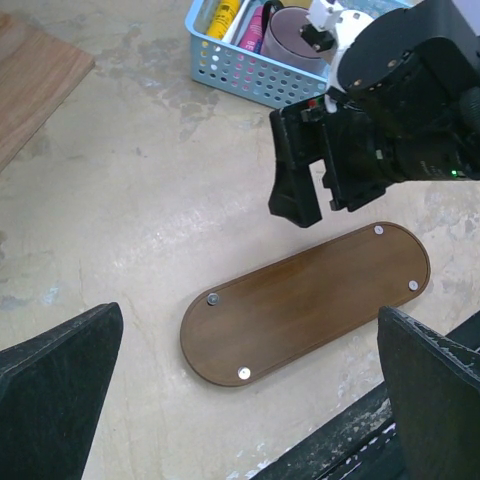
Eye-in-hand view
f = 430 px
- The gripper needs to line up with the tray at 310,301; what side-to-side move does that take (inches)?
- It comes to 2.0 inches right.
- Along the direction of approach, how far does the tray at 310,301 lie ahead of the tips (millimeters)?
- 182 millimeters from the fingertips.
